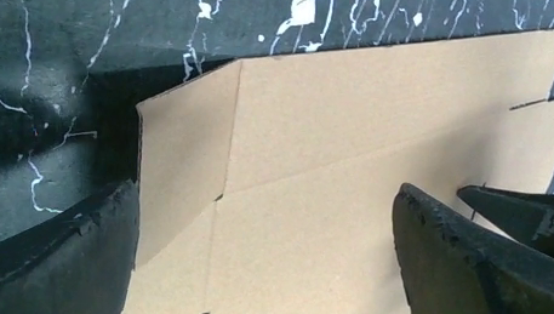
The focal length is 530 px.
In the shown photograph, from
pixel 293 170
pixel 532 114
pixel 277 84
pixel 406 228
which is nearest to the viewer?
pixel 406 228

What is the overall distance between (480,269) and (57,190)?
128mm

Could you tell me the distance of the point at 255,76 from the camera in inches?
7.74

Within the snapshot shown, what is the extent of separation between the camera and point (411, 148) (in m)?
0.302

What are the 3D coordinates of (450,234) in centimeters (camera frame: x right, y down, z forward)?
(3.2, 1.4, 9.8)

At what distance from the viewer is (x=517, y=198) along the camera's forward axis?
35.1 cm

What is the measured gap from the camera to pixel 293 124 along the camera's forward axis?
22.4 cm

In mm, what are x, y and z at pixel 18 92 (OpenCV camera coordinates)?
(-71, -18, 141)

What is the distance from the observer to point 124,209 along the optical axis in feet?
0.413

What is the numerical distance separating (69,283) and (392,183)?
235 millimetres

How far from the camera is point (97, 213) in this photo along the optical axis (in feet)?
0.361

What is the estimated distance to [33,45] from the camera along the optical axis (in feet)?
0.452

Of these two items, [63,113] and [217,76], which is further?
[217,76]

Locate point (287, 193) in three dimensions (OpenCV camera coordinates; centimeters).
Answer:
(0.5, 1.6, 24.2)

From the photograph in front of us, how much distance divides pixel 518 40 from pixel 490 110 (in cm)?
4.9

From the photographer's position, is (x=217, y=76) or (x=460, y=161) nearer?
(x=217, y=76)

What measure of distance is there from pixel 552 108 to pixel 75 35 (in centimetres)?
41.0

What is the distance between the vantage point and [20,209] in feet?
0.517

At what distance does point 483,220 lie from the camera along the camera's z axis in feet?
1.321

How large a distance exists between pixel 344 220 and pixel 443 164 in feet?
0.305

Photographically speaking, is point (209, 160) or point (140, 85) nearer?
point (140, 85)

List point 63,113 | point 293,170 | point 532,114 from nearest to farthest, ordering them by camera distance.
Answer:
1. point 63,113
2. point 293,170
3. point 532,114

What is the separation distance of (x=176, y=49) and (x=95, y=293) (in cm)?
8.7
